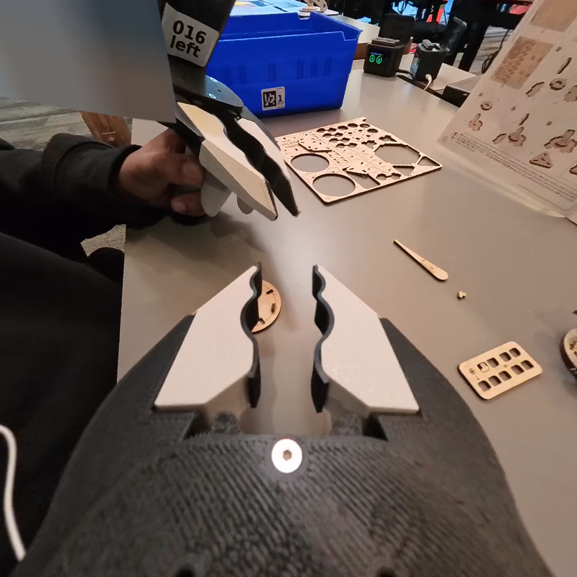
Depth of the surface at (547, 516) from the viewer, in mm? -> The depth is 127 millimetres.
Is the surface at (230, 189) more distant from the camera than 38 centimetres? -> no
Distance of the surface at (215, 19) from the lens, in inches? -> It's roughly 6.9 inches from the lens.
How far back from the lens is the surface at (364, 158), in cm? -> The surface at (364, 158) sits about 34.2 centimetres away.
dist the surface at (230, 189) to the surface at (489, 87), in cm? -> 35.7 centimetres
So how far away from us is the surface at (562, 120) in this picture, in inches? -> Roughly 9.9 inches.
